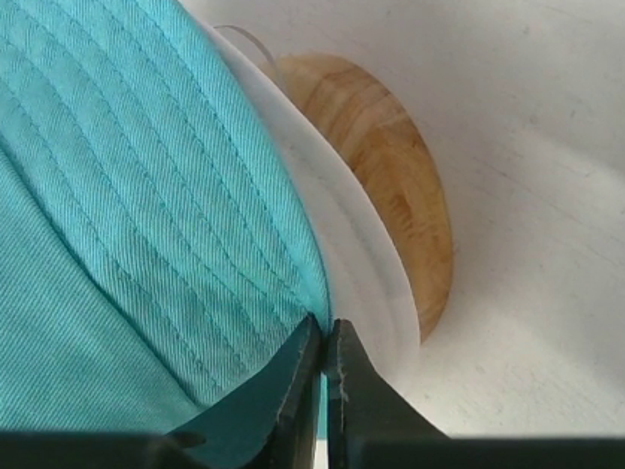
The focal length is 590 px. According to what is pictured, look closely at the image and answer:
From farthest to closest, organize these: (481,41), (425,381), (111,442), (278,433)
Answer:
1. (425,381)
2. (481,41)
3. (278,433)
4. (111,442)

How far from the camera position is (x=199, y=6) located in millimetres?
342

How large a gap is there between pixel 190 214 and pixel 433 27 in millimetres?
113

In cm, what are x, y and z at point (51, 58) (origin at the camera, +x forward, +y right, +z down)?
(18.1, -7.8, -5.2)

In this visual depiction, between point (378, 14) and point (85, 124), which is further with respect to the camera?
point (378, 14)

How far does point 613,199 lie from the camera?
17.4 cm

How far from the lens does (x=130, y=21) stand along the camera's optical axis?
170mm

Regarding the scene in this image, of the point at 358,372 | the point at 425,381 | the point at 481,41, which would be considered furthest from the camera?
the point at 425,381

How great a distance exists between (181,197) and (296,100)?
101 millimetres

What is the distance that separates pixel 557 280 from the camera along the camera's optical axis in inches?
7.84

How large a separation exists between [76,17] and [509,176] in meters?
0.146

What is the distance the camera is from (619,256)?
0.582ft

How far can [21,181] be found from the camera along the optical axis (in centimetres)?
18.8

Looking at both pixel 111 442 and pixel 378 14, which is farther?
pixel 378 14

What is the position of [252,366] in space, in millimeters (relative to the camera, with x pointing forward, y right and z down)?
(167, -17, 38)

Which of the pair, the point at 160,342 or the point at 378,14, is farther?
the point at 378,14

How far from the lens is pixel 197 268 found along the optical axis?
17.1cm

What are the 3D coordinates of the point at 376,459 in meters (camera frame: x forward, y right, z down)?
(0.032, 0.004, 0.012)

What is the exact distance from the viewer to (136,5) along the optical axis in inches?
6.60

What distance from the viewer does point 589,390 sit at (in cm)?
20.0

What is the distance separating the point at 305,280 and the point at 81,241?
0.234ft

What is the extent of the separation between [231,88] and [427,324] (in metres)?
0.140

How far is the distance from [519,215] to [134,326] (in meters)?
0.134
